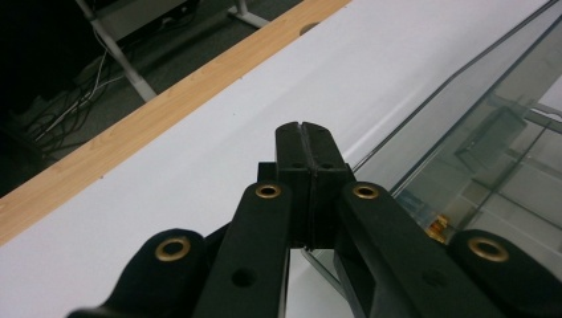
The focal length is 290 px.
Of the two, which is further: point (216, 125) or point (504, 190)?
point (216, 125)

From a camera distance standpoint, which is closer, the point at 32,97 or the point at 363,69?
the point at 363,69

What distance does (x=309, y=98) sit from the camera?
327 millimetres

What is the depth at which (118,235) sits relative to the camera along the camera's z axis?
0.879 ft

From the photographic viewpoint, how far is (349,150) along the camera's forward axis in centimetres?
27.6

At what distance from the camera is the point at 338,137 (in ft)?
0.944

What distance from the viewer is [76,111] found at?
1.520 m

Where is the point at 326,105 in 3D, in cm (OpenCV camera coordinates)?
(5.0, -5.9, 31.7)

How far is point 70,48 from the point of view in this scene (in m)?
1.601

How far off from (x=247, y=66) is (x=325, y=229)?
1.202 feet

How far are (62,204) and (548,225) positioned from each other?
43.4 centimetres

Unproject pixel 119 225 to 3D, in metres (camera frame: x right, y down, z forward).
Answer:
(-0.154, 0.064, 0.273)

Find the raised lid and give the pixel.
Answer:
[464,105]

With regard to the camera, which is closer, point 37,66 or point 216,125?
point 216,125

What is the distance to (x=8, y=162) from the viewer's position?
1.100m

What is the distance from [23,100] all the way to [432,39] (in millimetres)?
1985

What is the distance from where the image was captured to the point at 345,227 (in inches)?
3.10

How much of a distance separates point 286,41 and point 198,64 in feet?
4.207
